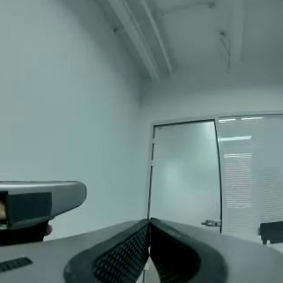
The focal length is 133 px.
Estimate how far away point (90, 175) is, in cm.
113.1
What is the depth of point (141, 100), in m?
2.22
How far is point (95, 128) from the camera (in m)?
1.24
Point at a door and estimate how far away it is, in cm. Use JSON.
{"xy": [184, 176], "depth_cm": 161.8}
